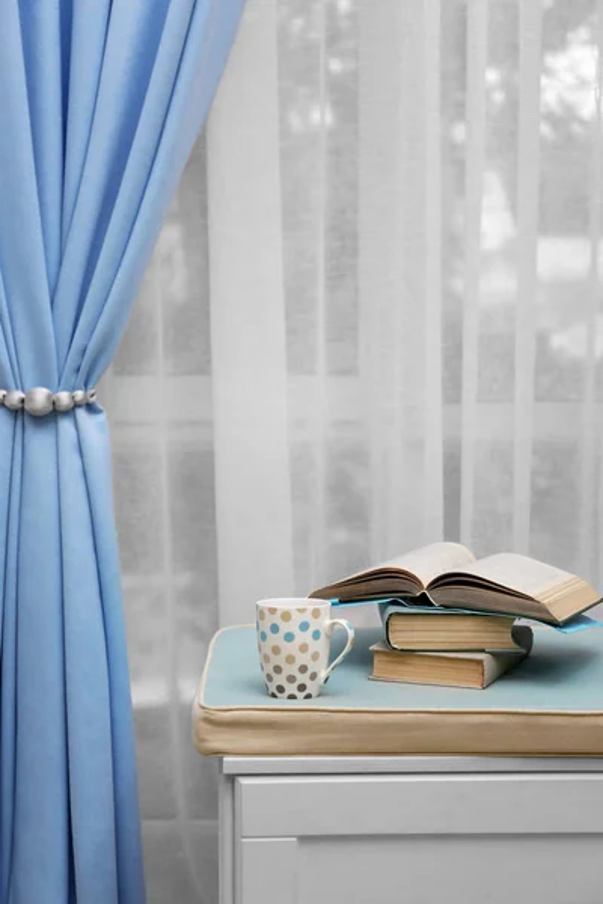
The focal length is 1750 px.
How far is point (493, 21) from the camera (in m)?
2.26
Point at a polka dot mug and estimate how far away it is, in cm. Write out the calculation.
Pixel: (297, 645)
Edge pixels: (296, 699), (299, 598)
Size in the image = √((299 - 296)² + (699 - 598)²) = 101 px
Actual size ≈ 10.1 cm
Depth = focal length × actual size / size in the image = 1750 × 10.1 / 101 = 175.0 cm
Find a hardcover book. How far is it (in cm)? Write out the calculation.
Pixel: (442, 666)
Edge pixels: (373, 666), (522, 660)
Size in the image = √((522 - 373)² + (666 - 660)²) = 149 px
Actual size ≈ 15.5 cm
Depth = focal length × actual size / size in the image = 1750 × 15.5 / 149 = 182.0 cm
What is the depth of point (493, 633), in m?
1.81
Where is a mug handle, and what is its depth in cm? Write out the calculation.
Pixel: (345, 648)
Edge pixels: (324, 683), (344, 618)
Size in the image = √((344 - 324)² + (683 - 618)²) = 68 px
Actual size ≈ 6.9 cm
Depth = focal length × actual size / size in the image = 1750 × 6.9 / 68 = 177.6 cm
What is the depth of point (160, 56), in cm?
213.8
